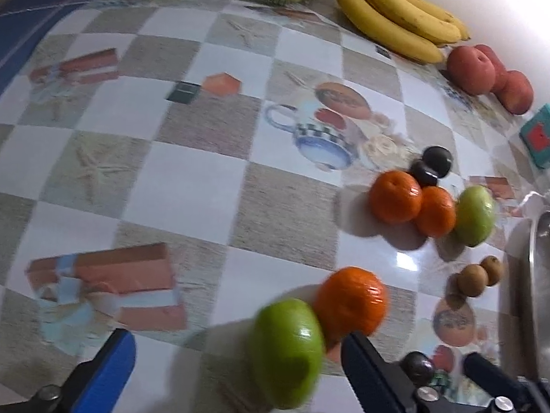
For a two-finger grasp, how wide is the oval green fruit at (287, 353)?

About 3.5 cm across.

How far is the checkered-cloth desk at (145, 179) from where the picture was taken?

17.6 cm or so.

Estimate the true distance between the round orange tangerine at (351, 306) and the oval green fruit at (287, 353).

approx 4.0 cm

